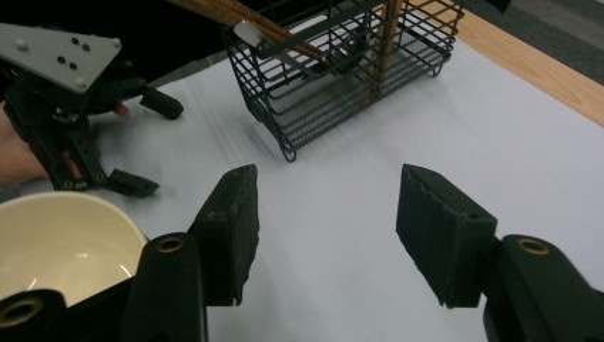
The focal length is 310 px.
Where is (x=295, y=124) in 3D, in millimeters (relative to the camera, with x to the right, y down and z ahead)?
(-6, -47, 319)

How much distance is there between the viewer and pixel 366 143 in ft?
0.986

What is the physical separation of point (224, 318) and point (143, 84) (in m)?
0.239

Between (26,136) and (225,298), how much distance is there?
0.859ft

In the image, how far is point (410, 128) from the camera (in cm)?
30.5

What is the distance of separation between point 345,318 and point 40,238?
0.208 m

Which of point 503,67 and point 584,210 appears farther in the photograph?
point 503,67

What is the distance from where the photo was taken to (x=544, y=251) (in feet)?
0.211

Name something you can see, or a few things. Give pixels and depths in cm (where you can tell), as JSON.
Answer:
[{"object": "wooden sticks", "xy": [235, 13]}, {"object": "wire basket", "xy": [342, 79]}, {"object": "cream bowl", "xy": [57, 241], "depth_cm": 20.2}]

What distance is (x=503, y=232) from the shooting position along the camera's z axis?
0.241 m

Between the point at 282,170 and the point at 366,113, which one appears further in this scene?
the point at 366,113

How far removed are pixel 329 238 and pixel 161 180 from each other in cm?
17.2

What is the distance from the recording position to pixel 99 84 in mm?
283

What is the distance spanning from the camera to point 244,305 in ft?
0.755

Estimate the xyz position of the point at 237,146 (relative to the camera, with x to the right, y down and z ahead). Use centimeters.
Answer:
(-6.5, -2.4, 31.5)

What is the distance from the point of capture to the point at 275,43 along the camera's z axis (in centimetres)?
19.2

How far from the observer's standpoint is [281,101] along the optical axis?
339 millimetres

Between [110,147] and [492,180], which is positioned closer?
[492,180]
